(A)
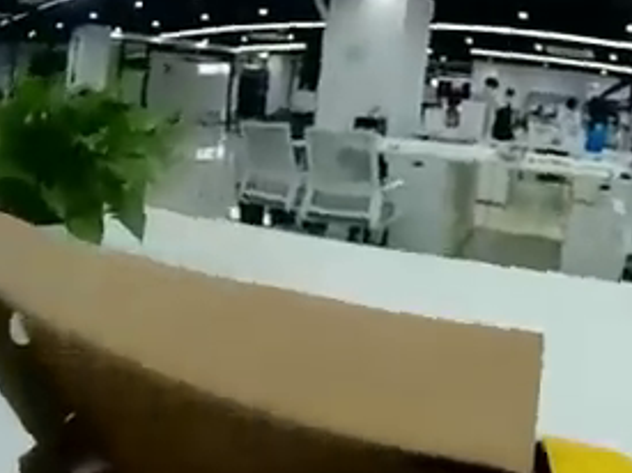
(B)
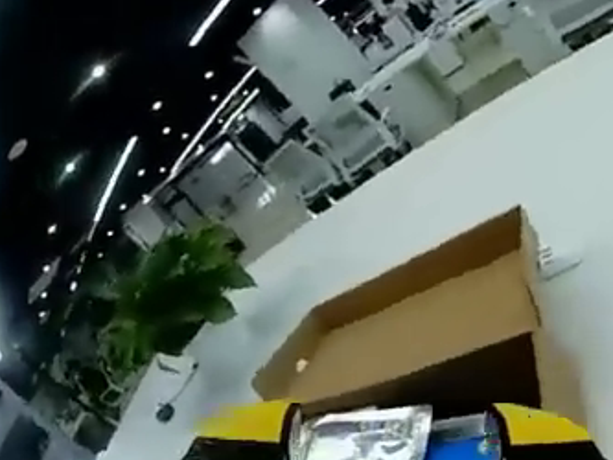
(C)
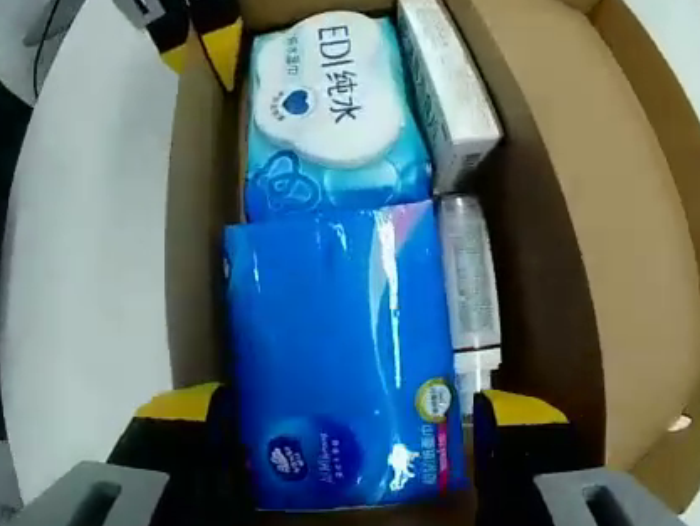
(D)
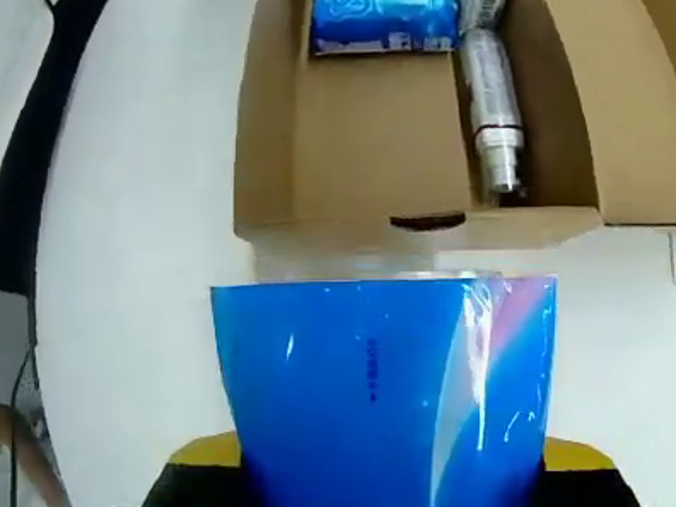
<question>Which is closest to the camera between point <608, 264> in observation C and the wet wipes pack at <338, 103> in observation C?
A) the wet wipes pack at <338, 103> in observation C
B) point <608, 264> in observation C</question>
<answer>B</answer>
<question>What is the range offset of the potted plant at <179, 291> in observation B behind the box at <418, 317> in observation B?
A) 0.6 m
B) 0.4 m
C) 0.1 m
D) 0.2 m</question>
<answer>B</answer>
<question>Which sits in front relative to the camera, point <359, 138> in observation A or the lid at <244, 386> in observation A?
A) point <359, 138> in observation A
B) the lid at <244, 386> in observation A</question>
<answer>B</answer>
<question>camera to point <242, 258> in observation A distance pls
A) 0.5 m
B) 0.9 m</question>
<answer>B</answer>
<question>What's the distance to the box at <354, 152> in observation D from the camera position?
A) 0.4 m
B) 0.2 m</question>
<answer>B</answer>
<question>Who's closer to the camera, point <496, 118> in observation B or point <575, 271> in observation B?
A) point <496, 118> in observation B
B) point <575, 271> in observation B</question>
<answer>B</answer>
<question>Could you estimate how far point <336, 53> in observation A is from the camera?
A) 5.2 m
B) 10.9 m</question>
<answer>A</answer>
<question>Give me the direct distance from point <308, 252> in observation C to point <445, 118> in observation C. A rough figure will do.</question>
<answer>0.1 m</answer>
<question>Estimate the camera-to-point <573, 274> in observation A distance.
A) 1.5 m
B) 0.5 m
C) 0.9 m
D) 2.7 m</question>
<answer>D</answer>
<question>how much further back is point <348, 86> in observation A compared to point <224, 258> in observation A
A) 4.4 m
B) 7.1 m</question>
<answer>A</answer>
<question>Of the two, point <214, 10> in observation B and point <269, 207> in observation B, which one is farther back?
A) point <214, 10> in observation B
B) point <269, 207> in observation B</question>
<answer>B</answer>
